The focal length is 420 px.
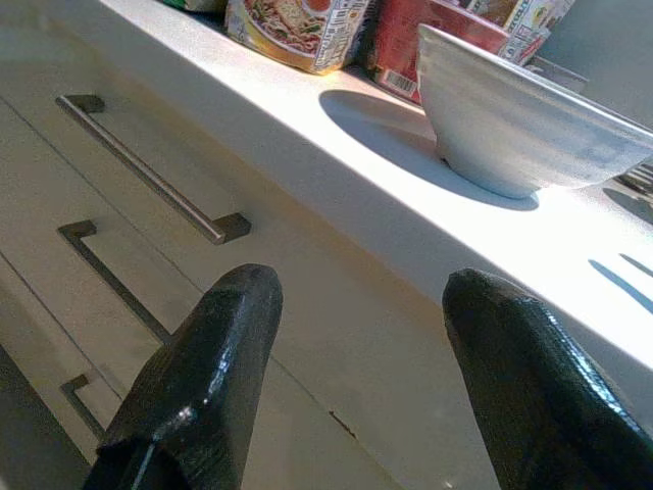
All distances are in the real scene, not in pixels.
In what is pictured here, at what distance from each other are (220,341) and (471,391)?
55 mm

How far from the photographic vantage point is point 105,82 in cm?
31.6

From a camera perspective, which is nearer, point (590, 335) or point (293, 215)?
point (590, 335)

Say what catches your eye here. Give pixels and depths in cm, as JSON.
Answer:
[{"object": "drawer handles", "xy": [153, 184], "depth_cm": 29.3}]

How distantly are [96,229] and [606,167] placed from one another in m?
0.420

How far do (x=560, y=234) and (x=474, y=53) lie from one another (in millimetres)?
123

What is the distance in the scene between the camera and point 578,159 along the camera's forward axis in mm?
218

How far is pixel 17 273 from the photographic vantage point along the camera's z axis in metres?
0.581

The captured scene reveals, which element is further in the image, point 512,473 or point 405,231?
point 405,231

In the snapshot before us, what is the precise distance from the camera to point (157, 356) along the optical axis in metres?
0.069

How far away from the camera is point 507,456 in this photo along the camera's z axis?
7.3 centimetres

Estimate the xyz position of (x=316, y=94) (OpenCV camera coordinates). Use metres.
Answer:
(-0.010, -0.109, 0.297)

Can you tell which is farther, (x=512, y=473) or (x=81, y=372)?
(x=81, y=372)

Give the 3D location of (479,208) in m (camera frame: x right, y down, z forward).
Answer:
(0.085, -0.021, 0.236)

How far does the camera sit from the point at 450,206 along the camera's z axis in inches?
8.68

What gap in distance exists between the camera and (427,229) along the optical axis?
0.199 metres

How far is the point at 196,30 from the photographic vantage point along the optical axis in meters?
0.316

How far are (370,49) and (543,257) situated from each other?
0.283 m
